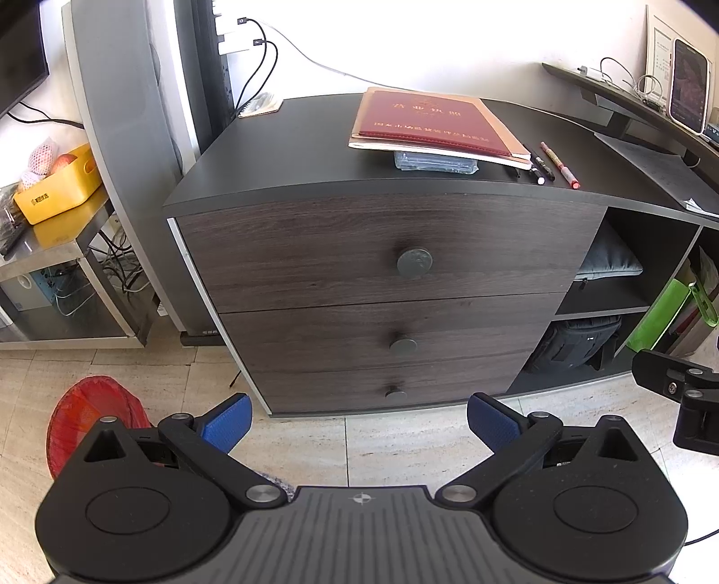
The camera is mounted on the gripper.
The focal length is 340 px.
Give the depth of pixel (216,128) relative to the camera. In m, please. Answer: 0.585m.
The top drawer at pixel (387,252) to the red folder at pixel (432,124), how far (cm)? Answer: 16.7cm.
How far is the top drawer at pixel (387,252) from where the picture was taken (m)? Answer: 0.411m.
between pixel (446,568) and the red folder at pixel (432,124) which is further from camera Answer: The red folder at pixel (432,124).
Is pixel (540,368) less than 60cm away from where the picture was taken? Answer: No.
